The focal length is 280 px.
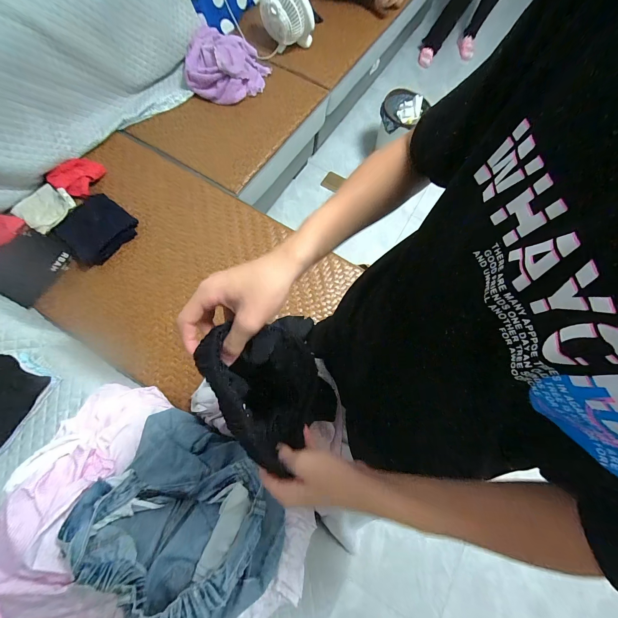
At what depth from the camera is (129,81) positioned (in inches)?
42.05

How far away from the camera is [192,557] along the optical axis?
494 mm

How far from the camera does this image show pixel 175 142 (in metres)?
1.09

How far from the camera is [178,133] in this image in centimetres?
111.6

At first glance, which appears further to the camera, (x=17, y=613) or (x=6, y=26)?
(x=6, y=26)

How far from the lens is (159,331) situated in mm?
874

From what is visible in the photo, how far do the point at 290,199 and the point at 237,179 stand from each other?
0.52 metres

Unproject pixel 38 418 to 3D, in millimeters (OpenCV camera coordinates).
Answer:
(-606, 246, 625)

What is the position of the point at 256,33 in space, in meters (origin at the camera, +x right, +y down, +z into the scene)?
(-0.256, -1.334, 1.352)

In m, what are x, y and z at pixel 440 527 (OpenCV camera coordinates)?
(0.118, 0.197, 0.252)

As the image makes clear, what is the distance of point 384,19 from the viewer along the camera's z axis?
144.2cm

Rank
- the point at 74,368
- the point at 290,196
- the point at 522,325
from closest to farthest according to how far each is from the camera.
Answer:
the point at 522,325 < the point at 74,368 < the point at 290,196

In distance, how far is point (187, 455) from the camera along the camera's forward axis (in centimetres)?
58.8

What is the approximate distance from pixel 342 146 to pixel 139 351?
1563mm

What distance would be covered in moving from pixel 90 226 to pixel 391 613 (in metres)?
1.74

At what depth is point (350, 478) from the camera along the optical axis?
272 millimetres

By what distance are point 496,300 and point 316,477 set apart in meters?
0.23

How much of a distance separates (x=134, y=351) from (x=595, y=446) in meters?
0.97

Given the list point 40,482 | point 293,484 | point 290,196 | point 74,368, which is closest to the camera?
point 293,484

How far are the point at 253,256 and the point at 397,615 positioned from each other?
140.2cm

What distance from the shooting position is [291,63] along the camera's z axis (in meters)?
1.29

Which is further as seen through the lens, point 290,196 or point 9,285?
point 290,196

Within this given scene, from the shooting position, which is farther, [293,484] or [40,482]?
[40,482]
